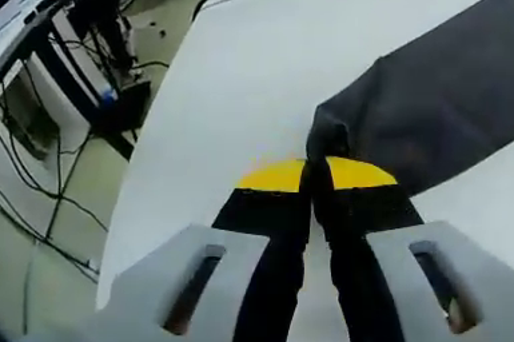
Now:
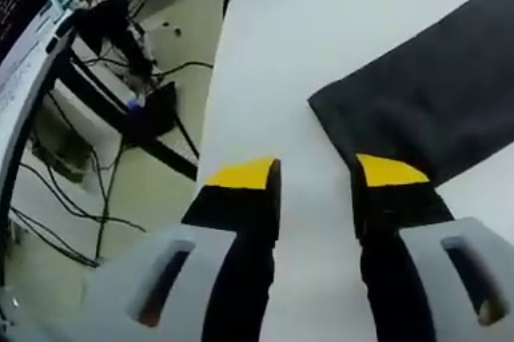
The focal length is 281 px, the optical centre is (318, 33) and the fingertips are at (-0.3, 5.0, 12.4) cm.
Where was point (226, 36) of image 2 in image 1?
[188, 42]
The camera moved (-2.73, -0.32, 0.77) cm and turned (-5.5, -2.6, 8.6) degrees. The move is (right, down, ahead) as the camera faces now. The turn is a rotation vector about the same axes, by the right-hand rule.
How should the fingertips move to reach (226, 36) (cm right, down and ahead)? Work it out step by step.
In image 1: (188, 42)
Lens distortion: too large to triangulate
Depth by eye ≈ 28.0 cm
Right of the camera ≈ -9.6 cm
Down from the camera ≈ 0.4 cm
Offset = (right, down, depth) − fingertips = (-9.6, 0.4, 28.0) − (-0.3, 5.0, 12.4) = (-9.3, -4.6, 15.6) cm
If I closed now, would that point be between the fingertips? no
